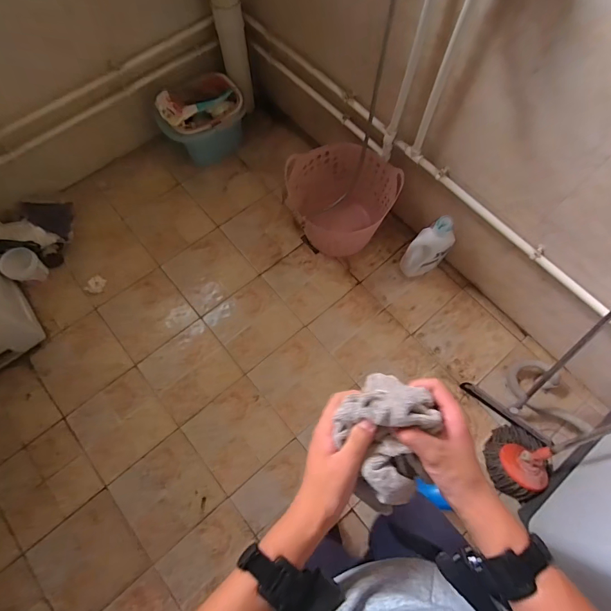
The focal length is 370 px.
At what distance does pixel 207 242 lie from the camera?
1606 mm

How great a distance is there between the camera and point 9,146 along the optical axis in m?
1.385

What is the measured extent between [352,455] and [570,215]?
3.331ft

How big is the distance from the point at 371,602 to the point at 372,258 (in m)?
1.315

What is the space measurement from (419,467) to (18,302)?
1.614 metres

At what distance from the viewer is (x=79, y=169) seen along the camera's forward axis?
1614mm

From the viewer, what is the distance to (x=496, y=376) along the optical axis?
4.574ft

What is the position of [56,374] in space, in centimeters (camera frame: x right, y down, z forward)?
(-94.0, 26.1, 140.9)

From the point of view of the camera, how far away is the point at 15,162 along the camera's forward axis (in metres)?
1.426

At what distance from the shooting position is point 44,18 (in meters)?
1.238

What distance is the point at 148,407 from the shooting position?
1.366 meters

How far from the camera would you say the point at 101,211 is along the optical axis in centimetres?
160.6

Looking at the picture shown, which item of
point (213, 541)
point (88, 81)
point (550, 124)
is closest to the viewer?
point (550, 124)

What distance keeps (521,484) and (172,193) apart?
5.690 feet

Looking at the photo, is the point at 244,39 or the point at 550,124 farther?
the point at 244,39

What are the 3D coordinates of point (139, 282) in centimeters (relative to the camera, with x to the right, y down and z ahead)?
(-68.4, -9.7, 154.3)

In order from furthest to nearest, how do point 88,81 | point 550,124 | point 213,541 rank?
1. point 88,81
2. point 213,541
3. point 550,124

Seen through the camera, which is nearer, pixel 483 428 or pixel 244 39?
pixel 483 428

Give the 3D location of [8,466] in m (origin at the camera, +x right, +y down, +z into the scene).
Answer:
(-1.008, 0.547, 1.268)

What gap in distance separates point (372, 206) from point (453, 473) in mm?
1321

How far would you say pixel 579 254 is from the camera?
106.4 cm

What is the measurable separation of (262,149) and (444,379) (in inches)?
51.49
